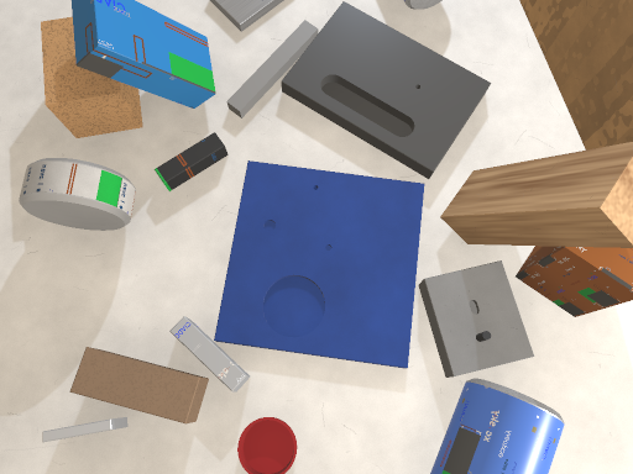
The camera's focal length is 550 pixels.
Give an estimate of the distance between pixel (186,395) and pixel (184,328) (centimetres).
Approximately 5 cm.
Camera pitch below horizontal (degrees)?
Approximately 74 deg.
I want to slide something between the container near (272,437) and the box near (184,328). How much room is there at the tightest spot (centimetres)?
Approximately 3 cm.
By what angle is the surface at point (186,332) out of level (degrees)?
Approximately 0 deg.
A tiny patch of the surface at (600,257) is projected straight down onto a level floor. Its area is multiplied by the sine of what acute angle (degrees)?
Approximately 90 deg.
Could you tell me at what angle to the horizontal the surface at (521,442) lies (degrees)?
Approximately 3 deg.
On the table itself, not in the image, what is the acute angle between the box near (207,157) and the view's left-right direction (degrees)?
Approximately 35 deg.
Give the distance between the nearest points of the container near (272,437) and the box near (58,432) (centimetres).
Approximately 9 cm.
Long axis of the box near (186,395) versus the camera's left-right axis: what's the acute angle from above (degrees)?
Approximately 14 deg.
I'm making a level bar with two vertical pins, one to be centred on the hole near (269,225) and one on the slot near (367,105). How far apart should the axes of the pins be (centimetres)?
Approximately 14 cm.
